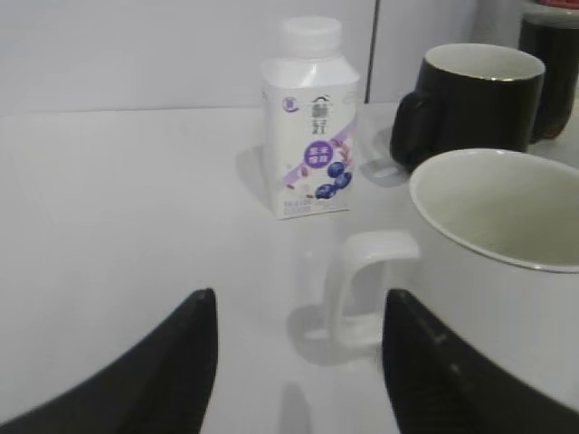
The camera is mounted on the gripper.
Q: Give me the depth of the white cup at column 507, row 245. Give it in inches.
A: It's about 8.4 inches away.
Q: The spot at column 309, row 141 and the spot at column 561, row 251: distance, in inches?
A: Best guess: 5.7 inches.
Q: Is distance camera to the spot at column 37, row 386 smaller than 3.3 inches?
A: Nope
Q: Range to the spot at column 309, row 141, in inches?
A: Its depth is about 10.8 inches.
Q: checking depth order, the spot at column 412, row 146 or the spot at column 327, row 382 nearer the camera?
A: That would be the spot at column 327, row 382.
Q: distance from the spot at column 327, row 382 to the white cup at column 507, row 245, in inches?
A: Looks like 4.2 inches.
Q: camera to the spot at column 561, row 251 longer than camera to the spot at column 79, row 55?
A: Nope
